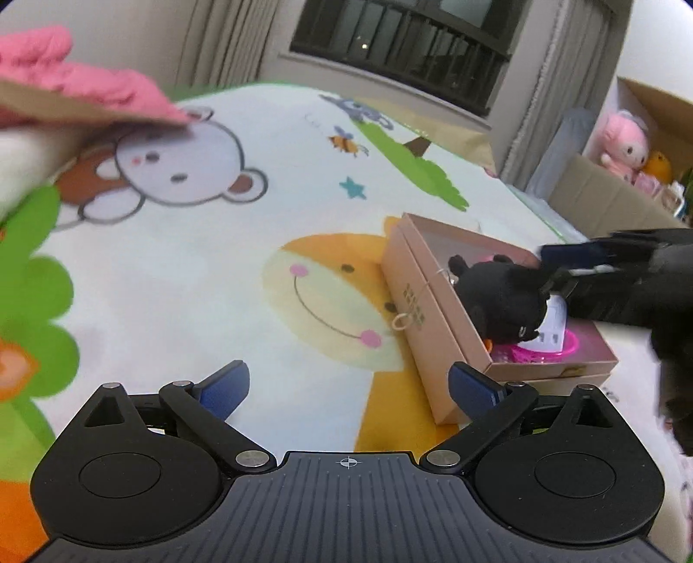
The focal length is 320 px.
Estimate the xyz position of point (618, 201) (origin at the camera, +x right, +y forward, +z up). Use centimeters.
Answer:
(113.2, 97.2, 34.9)

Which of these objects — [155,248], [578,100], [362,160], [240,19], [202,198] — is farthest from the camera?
[578,100]

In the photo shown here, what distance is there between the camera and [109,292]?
19.1 cm

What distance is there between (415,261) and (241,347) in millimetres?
159

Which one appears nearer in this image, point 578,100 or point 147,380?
point 147,380

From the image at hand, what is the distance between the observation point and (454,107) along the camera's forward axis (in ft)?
6.056

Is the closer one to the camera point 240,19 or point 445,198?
point 445,198

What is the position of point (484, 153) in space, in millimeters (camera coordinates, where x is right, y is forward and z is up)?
(394, 826, 379)

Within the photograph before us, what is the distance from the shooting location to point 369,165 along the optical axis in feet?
1.673

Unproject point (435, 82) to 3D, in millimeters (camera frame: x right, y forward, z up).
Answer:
(576, 1802, 1344)

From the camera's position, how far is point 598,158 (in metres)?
1.163

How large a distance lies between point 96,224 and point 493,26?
247.3 centimetres

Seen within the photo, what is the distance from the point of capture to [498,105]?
1817 mm

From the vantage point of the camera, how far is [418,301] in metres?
0.259

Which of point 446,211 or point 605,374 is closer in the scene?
point 605,374

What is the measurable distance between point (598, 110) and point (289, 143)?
2.428 meters

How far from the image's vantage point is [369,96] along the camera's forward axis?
1762 mm

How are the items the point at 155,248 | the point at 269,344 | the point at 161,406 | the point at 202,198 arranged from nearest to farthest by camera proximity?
the point at 161,406 → the point at 269,344 → the point at 155,248 → the point at 202,198

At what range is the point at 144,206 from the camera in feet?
0.846

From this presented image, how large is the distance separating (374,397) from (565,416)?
15.4 centimetres

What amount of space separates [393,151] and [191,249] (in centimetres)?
45.0

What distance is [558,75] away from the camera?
153.1cm

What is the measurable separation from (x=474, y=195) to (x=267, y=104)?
0.456 meters
